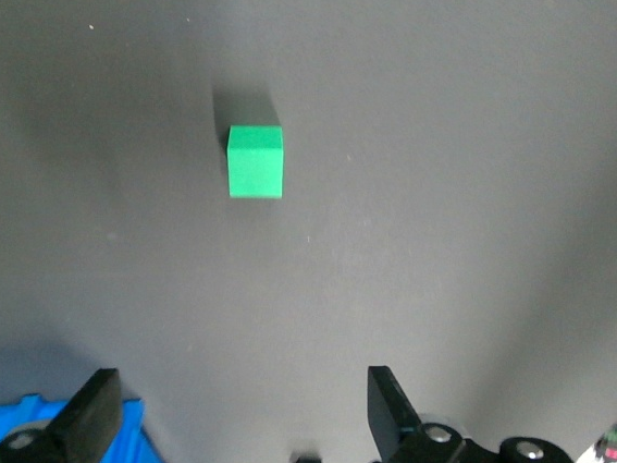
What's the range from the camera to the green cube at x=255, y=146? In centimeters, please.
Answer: 26.4 centimeters
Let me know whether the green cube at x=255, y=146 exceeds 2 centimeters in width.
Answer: yes
